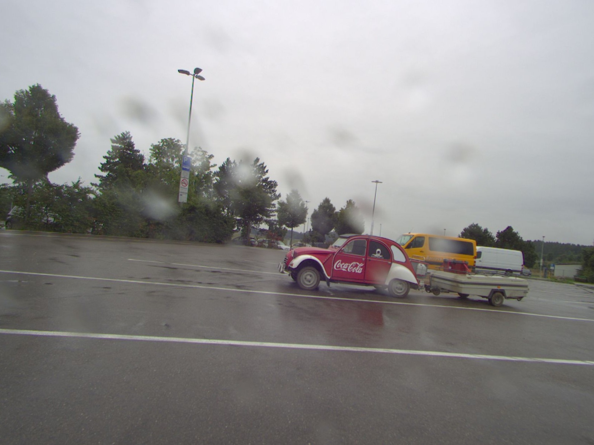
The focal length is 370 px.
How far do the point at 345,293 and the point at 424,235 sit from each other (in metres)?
13.5

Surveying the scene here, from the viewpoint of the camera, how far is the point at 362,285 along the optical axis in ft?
30.8

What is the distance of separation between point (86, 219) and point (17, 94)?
19.4 ft

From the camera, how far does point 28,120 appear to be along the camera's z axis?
15.5 m

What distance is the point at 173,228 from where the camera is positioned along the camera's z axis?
72.8 feet

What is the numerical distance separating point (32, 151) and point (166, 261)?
9170mm

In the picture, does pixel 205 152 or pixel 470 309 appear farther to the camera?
pixel 205 152

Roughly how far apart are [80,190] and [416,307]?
16.9m

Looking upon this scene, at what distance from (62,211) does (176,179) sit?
27.5 m

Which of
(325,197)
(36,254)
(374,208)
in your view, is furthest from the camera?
(374,208)

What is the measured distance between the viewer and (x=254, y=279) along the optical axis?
970 centimetres

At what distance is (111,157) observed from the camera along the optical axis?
5267cm

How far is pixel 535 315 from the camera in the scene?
362 inches

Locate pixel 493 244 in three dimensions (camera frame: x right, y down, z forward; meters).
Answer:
(20.87, 2.21, 38.28)

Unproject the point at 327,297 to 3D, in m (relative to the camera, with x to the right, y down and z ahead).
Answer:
(0.71, 1.64, 8.27)

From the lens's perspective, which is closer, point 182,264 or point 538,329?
point 538,329

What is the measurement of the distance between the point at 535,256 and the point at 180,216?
78.7 meters

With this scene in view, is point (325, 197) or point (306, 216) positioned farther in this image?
point (325, 197)

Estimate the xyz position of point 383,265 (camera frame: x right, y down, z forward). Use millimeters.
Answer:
(2242, 1073, 9354)

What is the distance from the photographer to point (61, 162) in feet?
56.4

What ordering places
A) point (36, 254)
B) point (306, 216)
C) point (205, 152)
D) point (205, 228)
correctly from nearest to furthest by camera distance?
point (36, 254)
point (205, 228)
point (306, 216)
point (205, 152)

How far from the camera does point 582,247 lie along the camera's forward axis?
74165 mm

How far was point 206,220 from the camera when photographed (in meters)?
24.5
